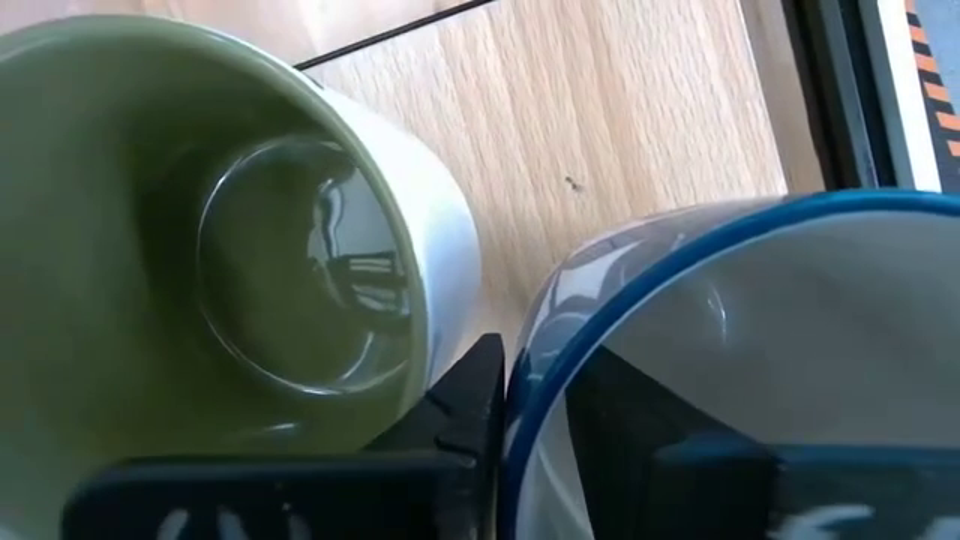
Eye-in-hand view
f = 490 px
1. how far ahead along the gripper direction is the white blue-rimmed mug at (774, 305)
approx. 0.5 in
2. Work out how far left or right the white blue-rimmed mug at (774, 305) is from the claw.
2.3 in right
